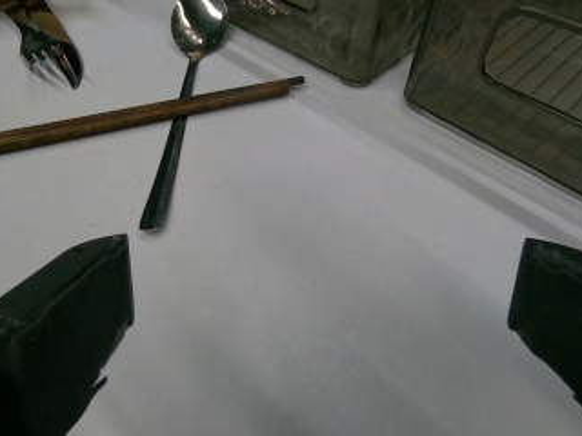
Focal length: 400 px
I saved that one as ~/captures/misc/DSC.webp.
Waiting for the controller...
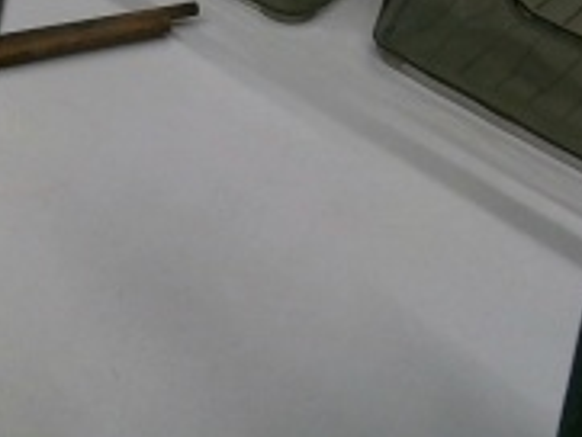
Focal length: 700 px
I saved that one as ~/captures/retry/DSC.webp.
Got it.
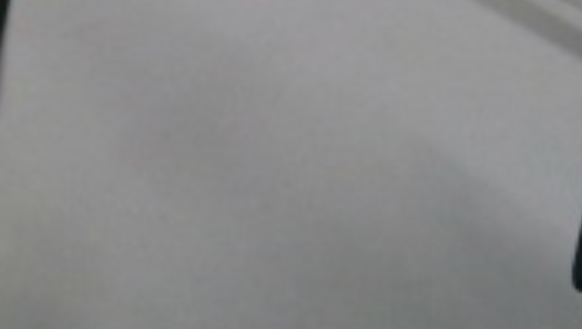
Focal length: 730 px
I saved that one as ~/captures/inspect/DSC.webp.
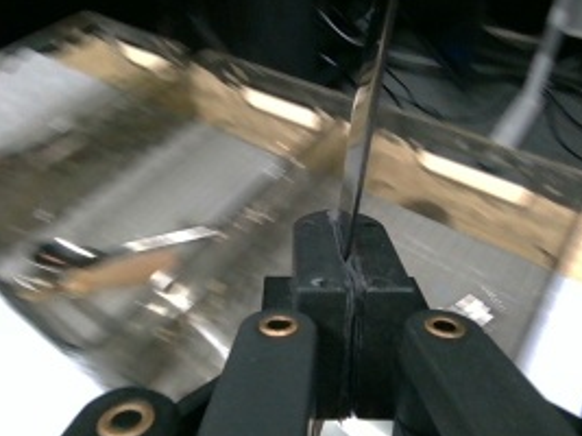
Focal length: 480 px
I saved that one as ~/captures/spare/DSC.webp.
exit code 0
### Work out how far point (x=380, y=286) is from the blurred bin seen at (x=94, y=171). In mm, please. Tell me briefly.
Straight line: 414 millimetres.

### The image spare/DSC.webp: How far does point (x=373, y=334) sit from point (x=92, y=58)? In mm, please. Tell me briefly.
About 555 millimetres.

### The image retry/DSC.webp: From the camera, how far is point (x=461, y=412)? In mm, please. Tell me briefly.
Roughly 150 millimetres from the viewpoint.

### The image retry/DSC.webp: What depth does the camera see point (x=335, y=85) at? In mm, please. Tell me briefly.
214 millimetres, roughly.

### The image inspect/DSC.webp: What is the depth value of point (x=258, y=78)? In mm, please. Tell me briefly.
Somewhere near 170 millimetres.

